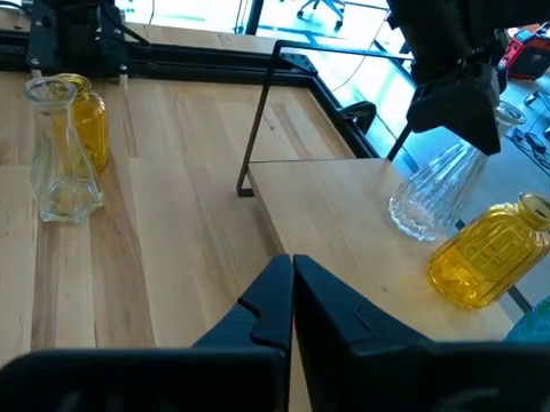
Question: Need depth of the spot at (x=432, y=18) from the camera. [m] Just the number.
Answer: 0.273

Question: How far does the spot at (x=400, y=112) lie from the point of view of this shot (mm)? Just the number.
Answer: 2643

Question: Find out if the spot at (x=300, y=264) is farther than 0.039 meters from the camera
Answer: Yes

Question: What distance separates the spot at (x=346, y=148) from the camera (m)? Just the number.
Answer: 0.564

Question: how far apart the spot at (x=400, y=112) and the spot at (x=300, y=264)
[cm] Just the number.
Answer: 277.3

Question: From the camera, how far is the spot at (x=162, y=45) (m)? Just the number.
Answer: 0.587

